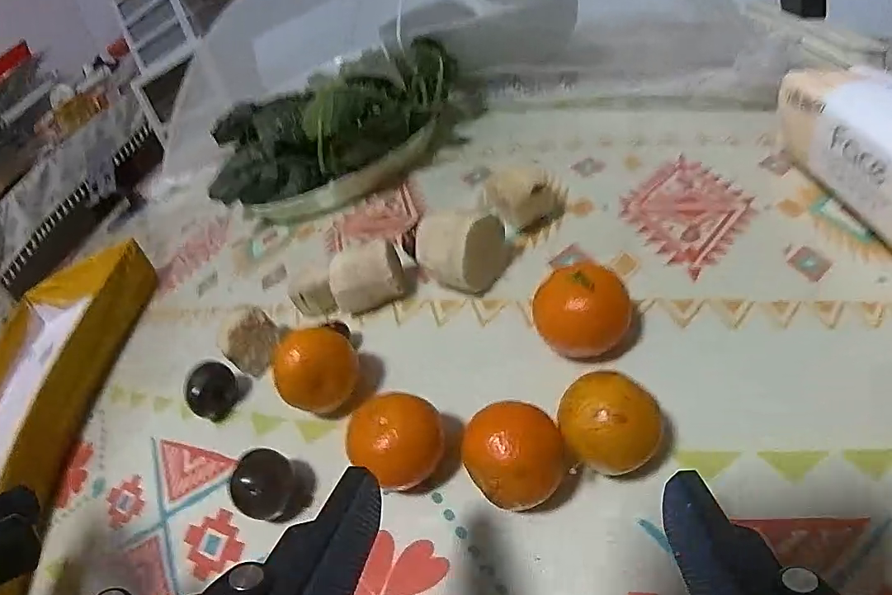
<question>Would the small orange at (516, 460) be too wide for fingers opened to 50 millimetres? Yes or no?</question>
<answer>No</answer>
<question>In this wrist-camera image, is the small orange at (516, 460) farther from the camera than the dark fruit at (213, 385) or closer to it?</question>
<answer>Closer</answer>
<question>Horizontally in the image, is the small orange at (516, 460) on the left or the right of the dark fruit at (213, 385)?</question>
<answer>Right</answer>
